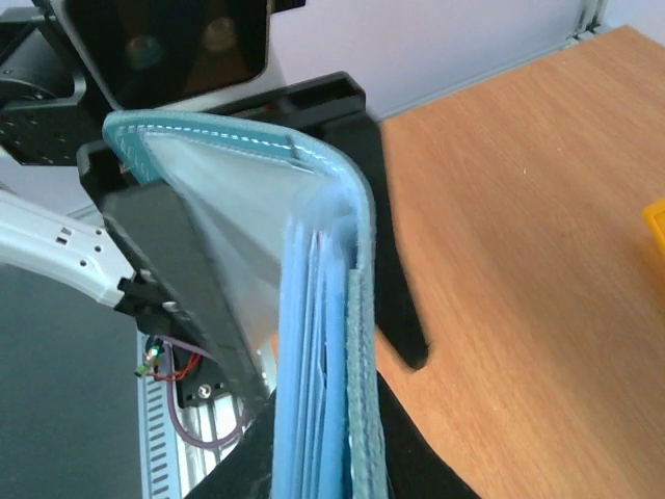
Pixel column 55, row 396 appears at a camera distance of 0.513 meters.
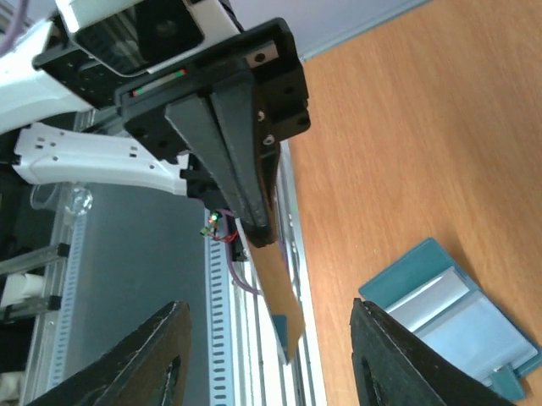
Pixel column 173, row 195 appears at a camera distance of 0.639 meters.
